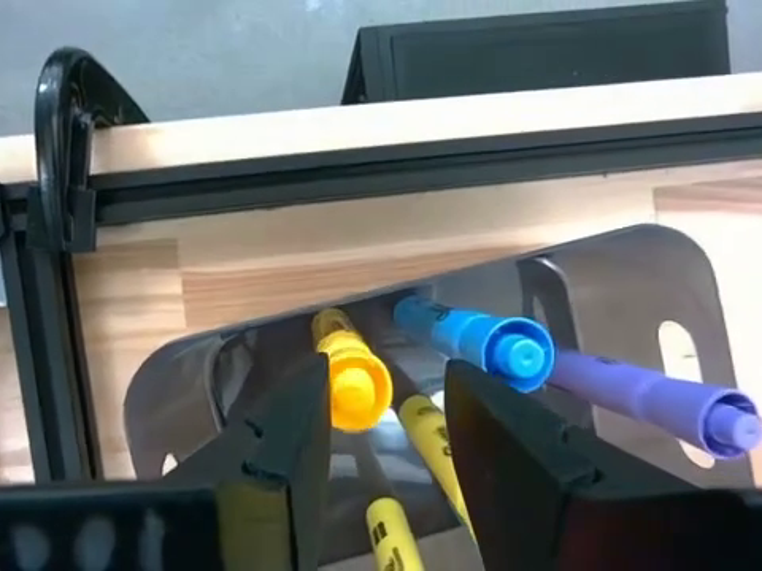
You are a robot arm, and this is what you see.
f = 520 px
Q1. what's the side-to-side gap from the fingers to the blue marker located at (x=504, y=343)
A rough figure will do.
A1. Right by 3 centimetres.

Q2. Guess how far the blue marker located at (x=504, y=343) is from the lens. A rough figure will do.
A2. 12 centimetres.

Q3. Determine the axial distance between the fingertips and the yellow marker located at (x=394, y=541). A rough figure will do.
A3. 6 centimetres.

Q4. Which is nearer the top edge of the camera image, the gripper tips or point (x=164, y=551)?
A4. The gripper tips.

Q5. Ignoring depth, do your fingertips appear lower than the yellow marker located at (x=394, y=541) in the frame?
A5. No.

